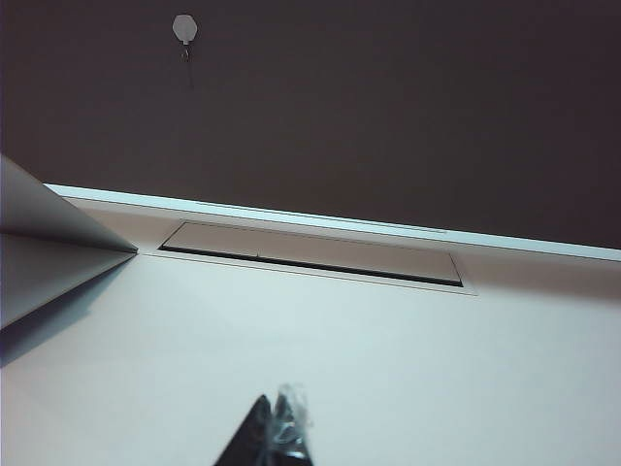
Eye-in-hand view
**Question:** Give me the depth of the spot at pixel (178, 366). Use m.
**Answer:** 0.356

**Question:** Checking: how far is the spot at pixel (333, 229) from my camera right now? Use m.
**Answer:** 0.646

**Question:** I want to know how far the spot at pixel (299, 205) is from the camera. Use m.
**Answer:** 0.636

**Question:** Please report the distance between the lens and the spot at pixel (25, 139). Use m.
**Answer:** 0.633

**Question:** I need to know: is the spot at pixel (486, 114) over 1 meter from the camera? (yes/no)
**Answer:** No.

